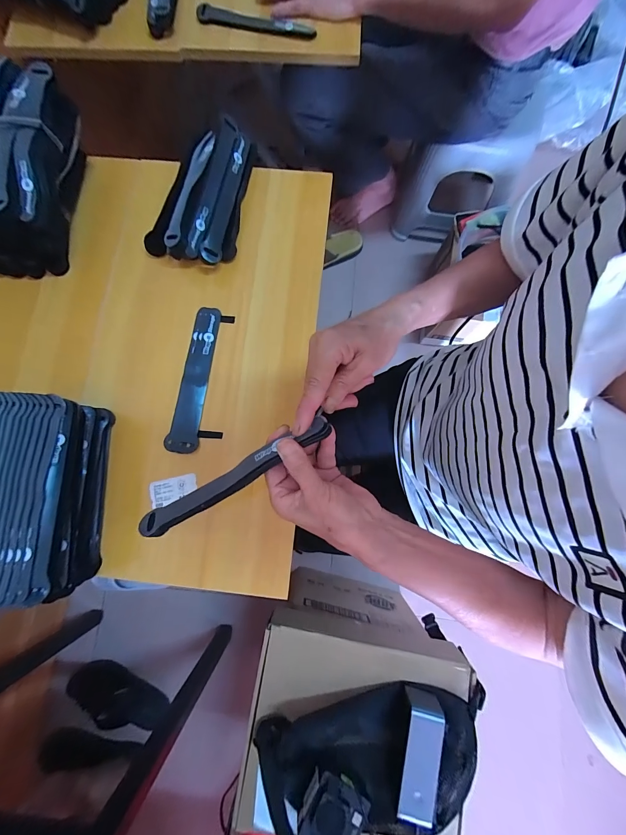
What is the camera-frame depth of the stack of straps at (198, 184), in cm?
43.0
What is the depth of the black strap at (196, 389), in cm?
41.6
